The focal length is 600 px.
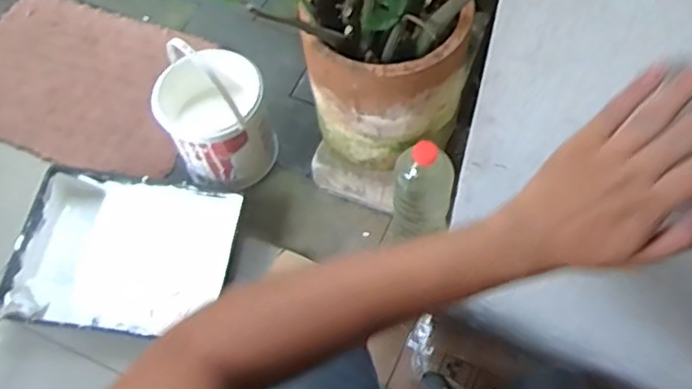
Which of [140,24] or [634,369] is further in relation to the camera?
[140,24]

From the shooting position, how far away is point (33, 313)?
103.4cm

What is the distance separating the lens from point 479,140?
21.18 inches

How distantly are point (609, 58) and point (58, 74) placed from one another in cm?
123.9

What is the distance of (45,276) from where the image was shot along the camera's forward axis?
3.532 feet

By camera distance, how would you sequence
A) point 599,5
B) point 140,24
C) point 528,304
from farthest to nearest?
1. point 140,24
2. point 528,304
3. point 599,5

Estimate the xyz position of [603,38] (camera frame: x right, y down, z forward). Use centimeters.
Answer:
(16.4, -9.9, 38.2)

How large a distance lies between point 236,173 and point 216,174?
0.037 m

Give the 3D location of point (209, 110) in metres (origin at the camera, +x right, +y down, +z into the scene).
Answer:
(-0.263, -0.161, 1.161)

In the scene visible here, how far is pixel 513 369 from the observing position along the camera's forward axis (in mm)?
932

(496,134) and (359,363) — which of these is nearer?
(496,134)

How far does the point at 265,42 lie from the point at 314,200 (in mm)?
409

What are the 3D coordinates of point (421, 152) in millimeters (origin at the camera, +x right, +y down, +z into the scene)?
(102, -56, 804)

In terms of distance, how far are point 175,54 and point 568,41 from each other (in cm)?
82.4

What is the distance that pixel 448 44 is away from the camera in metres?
0.811

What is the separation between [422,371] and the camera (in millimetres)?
962

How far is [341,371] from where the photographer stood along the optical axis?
70.6cm

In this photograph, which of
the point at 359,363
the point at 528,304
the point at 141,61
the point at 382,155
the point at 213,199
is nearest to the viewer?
the point at 359,363

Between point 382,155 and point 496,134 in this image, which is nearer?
point 496,134

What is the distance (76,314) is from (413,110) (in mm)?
700

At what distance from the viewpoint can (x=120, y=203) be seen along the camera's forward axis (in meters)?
1.141

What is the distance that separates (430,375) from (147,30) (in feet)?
3.263

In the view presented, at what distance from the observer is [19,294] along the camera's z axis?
3.355 ft
